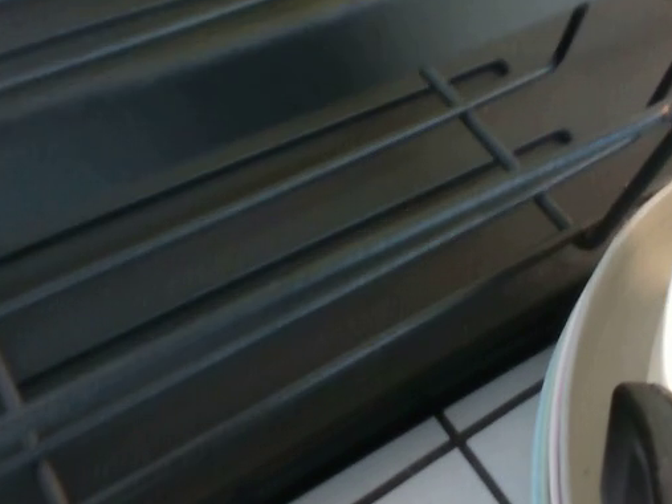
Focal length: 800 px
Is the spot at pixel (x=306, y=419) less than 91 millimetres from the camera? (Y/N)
N
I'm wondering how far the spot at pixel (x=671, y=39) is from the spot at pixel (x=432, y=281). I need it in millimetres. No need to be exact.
Around 142 millimetres.
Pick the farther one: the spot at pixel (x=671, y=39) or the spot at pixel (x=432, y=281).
That's the spot at pixel (x=671, y=39).
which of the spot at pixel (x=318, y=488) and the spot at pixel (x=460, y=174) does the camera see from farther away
The more distant is the spot at pixel (x=460, y=174).
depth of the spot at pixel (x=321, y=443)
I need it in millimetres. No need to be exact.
Roughly 186 millimetres from the viewpoint.
